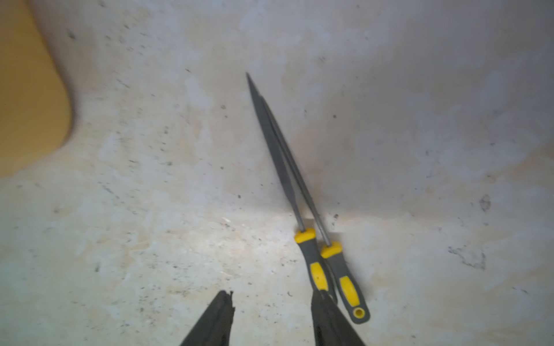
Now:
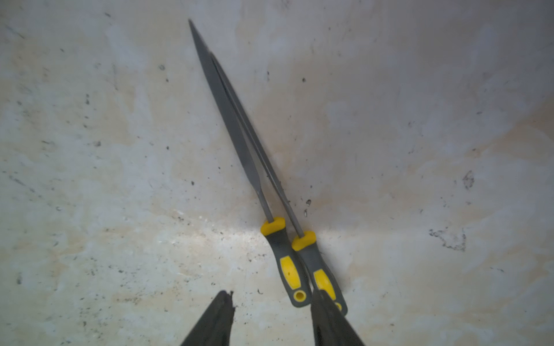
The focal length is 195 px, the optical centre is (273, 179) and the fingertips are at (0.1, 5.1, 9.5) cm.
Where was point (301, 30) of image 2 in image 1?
[334, 78]
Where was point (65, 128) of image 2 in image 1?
[147, 151]
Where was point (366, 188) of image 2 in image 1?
[388, 206]
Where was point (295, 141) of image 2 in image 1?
[326, 165]
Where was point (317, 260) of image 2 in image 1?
[343, 268]
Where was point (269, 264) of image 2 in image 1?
[300, 269]
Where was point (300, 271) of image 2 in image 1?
[328, 277]
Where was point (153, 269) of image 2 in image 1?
[201, 266]
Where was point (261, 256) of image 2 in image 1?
[292, 262]
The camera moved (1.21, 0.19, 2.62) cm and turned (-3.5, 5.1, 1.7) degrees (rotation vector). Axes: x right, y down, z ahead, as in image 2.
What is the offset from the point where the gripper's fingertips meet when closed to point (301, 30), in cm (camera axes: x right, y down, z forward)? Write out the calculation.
Same point in image 1: (334, 78)
Lens distortion: small
With the camera's turn undone = (334, 78) rotated by (3.5, -5.1, -1.7) degrees = (314, 63)
Shift in y = 63 - 30 = 33 px
Pixels from centre = 63 - 179 = -116 px
Depth = (focal length * move down - pixels from centre * move ahead) / shift = (195 * 0.19 - (-116) * 2.62) / 33 = (37.05 - (-303.92)) / 33 = 340.97 / 33 = 10.3 cm
Right of the camera ≈ 1.5 cm
Down from the camera ≈ -7.4 cm
Offset = (right, down, depth) - fingertips = (1.5, -7.4, 10.3) - (0.1, 5.1, 9.5) = (1.4, -12.5, 0.8) cm
If I closed now, would that point be between the fingertips? no
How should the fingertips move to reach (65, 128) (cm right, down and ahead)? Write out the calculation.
Same point in image 1: (147, 151)
Lens distortion: small
With the camera's turn undone = (147, 151) rotated by (3.5, -5.1, -1.7) degrees = (118, 141)
Shift in x = 118 - 65 = 53 px
Pixels from centre = 118 - 273 = -155 px
Depth = (focal length * move right - pixels from centre * move ahead) / shift = (195 * 1.21 - (-155) * 2.62) / 53 = (235.95 - (-406.1)) / 53 = 642.05 / 53 = 12.1 cm
Right of the camera ≈ -13.0 cm
Down from the camera ≈ -3.0 cm
Offset = (right, down, depth) - fingertips = (-13.0, -3.0, 12.1) - (0.1, 5.1, 9.5) = (-13.1, -8.1, 2.6) cm
If I closed now, would that point be between the fingertips? no
